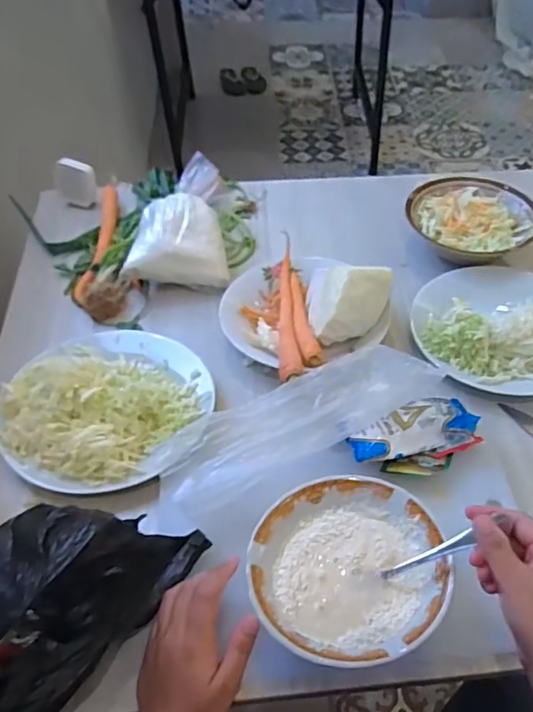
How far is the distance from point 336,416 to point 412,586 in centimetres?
18.4

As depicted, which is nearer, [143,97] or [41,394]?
[41,394]

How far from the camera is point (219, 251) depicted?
0.779 metres

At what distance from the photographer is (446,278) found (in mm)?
762

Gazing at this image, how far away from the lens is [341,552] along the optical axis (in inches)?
17.53

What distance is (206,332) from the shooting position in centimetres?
73.7

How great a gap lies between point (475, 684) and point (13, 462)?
597 mm

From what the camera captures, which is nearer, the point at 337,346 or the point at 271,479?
the point at 271,479

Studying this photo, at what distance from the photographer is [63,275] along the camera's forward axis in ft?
2.729

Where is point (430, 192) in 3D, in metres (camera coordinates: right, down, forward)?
(0.234, -0.211, 0.848)

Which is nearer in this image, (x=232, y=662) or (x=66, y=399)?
(x=232, y=662)

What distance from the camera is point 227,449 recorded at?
1.675 feet

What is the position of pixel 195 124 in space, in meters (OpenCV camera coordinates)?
(-0.281, -0.920, 2.802)

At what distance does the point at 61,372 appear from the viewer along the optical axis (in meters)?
0.579

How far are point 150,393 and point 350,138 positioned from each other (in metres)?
2.459

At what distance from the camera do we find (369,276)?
646 mm

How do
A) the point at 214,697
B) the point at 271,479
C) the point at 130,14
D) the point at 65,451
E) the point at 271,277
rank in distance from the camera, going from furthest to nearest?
the point at 130,14 > the point at 271,277 > the point at 65,451 > the point at 271,479 > the point at 214,697

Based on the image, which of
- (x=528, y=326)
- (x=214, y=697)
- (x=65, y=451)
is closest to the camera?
(x=214, y=697)

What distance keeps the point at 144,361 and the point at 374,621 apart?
0.415 metres

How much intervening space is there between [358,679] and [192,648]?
147 millimetres

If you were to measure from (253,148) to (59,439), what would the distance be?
2.306 meters

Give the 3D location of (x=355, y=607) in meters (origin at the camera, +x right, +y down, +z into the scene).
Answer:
(0.072, 0.203, 0.407)

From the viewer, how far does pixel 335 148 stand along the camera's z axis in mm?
2715
